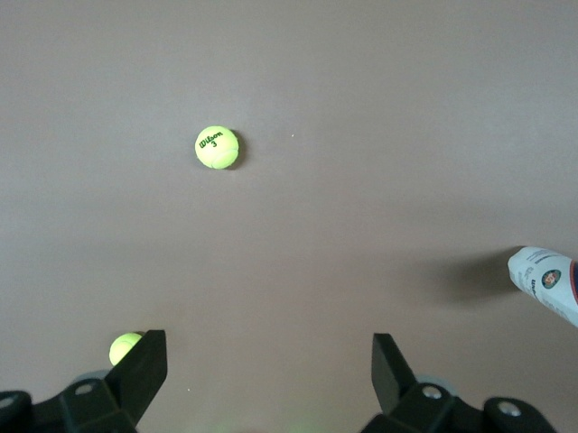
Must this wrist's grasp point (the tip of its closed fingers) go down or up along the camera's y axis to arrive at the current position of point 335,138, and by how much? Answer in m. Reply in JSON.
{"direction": "up", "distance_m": 0.197}

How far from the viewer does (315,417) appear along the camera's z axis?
663 mm

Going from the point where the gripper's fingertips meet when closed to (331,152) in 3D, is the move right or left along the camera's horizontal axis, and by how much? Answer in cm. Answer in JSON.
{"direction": "right", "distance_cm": 7.7}

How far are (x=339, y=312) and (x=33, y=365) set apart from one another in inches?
25.68

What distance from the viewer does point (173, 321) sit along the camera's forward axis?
0.67 m

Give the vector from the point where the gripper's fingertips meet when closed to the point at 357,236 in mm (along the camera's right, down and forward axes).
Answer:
(122, -34, 433)

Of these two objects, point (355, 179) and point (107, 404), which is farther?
point (355, 179)

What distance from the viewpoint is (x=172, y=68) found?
0.59 meters

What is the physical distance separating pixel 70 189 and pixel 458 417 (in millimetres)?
733

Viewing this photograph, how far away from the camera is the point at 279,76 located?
0.57 m

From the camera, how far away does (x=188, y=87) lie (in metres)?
0.59

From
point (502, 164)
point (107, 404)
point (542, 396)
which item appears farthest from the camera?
point (542, 396)

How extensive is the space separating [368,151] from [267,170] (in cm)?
17.0

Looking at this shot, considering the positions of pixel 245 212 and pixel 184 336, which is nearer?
pixel 245 212

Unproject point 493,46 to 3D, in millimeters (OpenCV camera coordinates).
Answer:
(305, -263, 524)

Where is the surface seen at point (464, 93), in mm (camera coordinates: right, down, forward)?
(268, -198, 540)

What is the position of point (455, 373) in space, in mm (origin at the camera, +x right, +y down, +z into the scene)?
(289, 271, 613)

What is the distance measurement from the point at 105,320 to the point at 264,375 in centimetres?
33.4

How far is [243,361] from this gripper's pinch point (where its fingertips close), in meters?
0.55

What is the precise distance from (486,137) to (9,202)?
87.1cm

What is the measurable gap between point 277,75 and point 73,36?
370mm

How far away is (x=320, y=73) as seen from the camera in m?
0.56

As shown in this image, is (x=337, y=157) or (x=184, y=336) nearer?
(x=337, y=157)

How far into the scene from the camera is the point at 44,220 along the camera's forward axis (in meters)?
0.67

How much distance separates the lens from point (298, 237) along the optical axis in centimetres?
61.1

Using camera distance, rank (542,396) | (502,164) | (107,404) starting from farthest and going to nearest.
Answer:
(542,396) > (502,164) > (107,404)

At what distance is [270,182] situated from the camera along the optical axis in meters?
0.60
